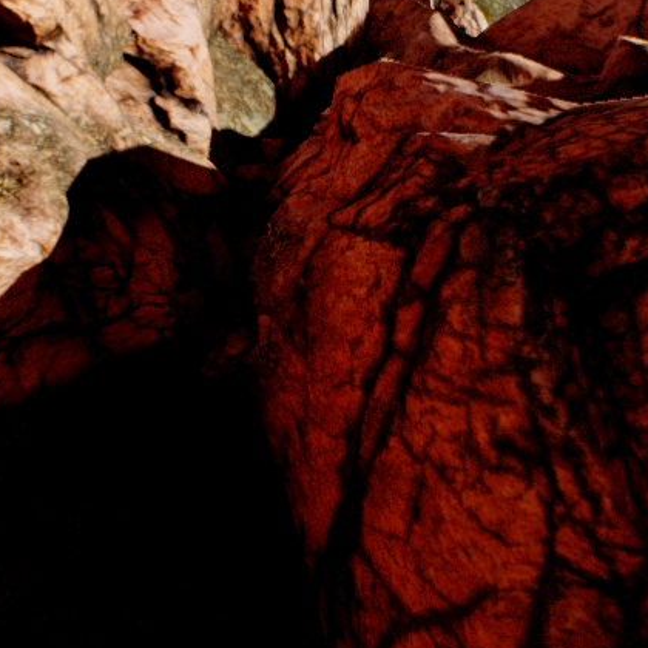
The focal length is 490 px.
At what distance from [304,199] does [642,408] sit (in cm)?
951

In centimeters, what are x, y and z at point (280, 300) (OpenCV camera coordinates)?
(-103, -64, 1232)

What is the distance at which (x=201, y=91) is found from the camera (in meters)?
18.3

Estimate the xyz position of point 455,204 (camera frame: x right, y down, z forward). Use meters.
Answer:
(2.35, -2.13, 8.36)

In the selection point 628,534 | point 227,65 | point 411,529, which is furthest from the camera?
point 227,65

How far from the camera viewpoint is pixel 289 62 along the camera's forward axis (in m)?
24.6

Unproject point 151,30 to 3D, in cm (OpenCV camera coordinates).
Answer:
(-646, -1112, 1816)

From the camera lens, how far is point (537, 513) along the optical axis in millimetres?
6813

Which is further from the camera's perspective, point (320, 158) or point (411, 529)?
point (320, 158)

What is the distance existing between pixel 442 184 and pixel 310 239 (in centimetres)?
361

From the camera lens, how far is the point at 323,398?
35.5 feet

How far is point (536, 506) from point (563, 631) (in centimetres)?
170

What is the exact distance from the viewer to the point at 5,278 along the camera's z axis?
10892mm

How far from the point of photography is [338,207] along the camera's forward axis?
11.4 meters

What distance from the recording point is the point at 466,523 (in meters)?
7.55

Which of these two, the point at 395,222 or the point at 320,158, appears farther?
the point at 320,158

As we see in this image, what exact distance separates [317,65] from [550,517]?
24.7 m

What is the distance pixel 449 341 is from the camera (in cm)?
766

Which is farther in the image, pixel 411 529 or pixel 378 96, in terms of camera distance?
pixel 378 96

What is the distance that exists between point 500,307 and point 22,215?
10.3 meters

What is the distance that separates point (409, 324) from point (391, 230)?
1982 millimetres

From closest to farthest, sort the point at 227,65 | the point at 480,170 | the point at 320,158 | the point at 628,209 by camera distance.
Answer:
the point at 628,209 < the point at 480,170 < the point at 320,158 < the point at 227,65

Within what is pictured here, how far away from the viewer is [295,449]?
1195 cm
